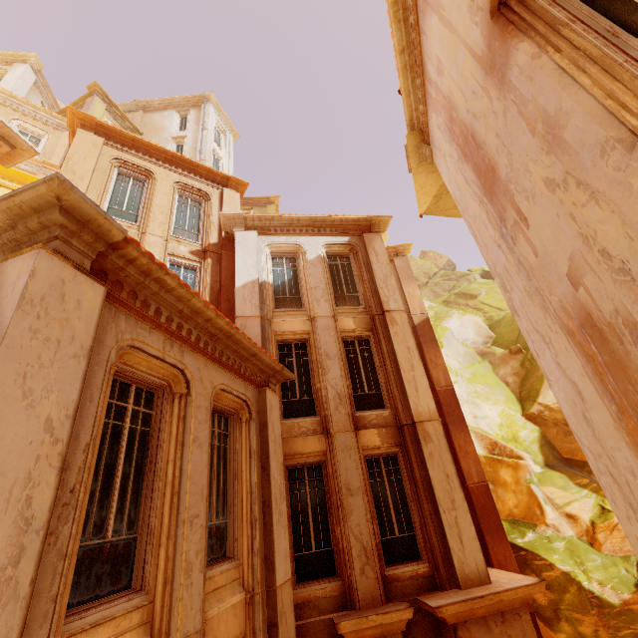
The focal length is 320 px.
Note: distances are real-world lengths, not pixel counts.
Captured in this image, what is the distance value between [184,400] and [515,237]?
6.77 m

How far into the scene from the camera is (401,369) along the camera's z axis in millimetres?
10195

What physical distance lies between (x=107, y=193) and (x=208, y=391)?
32.9ft

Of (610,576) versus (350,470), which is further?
(610,576)

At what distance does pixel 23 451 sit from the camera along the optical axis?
2676 mm

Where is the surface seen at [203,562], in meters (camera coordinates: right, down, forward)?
(-1.67, 3.54, 4.64)

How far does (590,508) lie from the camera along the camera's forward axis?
46.4 ft

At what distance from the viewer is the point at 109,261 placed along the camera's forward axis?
414 cm

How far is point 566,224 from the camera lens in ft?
14.3

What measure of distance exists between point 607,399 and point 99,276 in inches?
288

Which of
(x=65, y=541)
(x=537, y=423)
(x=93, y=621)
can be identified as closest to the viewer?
(x=65, y=541)

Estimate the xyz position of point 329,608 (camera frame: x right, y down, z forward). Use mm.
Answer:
(238, 6578, 7246)

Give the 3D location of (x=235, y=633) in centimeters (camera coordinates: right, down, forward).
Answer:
(-134, 505, 512)

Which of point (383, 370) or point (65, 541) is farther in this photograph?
point (383, 370)

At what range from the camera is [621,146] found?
3.07m

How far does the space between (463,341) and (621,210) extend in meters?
24.3

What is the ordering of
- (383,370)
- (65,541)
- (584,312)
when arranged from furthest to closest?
1. (383,370)
2. (584,312)
3. (65,541)

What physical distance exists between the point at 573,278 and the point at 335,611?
8.36 metres

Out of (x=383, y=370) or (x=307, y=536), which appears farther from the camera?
(x=383, y=370)

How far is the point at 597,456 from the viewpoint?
223 inches

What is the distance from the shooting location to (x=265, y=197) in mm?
30281

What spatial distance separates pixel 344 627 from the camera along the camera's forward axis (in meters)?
6.67

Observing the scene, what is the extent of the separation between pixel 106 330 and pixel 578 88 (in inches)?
243
